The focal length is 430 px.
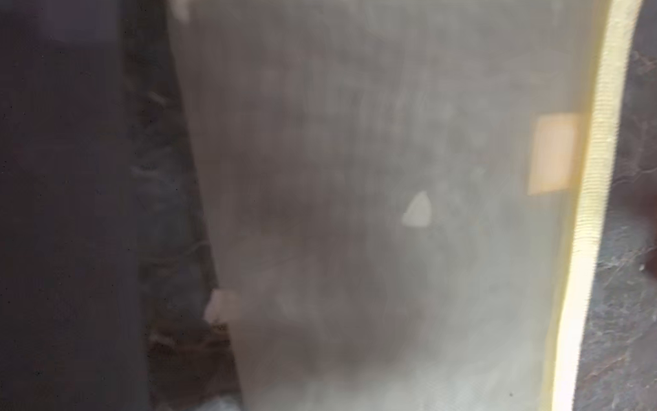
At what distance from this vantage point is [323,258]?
9.2 centimetres

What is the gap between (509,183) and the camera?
4.47 inches

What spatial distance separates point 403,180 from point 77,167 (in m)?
0.060

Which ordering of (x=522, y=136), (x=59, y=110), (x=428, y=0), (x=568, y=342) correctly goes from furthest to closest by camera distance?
1. (x=568, y=342)
2. (x=522, y=136)
3. (x=428, y=0)
4. (x=59, y=110)

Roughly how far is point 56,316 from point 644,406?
0.847ft

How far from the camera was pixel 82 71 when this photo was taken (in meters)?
0.069

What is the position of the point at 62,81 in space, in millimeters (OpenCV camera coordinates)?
(-36, -15, 68)

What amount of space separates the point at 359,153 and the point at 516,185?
0.051 meters

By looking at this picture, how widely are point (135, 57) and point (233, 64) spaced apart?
14 mm

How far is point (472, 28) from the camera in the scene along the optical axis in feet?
0.320

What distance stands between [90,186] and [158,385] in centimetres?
3.5

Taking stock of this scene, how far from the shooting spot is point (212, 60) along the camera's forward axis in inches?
2.99

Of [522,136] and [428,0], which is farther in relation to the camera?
[522,136]

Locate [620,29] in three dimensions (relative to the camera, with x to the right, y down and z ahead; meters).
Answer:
(0.081, -0.045, 0.118)

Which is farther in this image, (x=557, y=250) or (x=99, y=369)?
(x=557, y=250)

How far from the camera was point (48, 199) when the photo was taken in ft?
0.228

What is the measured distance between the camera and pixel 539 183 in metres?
0.119

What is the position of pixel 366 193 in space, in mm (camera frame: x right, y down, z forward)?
(9, -2, 94)

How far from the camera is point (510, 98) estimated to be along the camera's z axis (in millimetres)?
107

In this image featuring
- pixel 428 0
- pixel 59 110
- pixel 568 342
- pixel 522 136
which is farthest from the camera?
pixel 568 342

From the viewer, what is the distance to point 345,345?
0.326 feet

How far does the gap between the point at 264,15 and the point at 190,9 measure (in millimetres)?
11

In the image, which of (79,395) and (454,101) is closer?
(79,395)
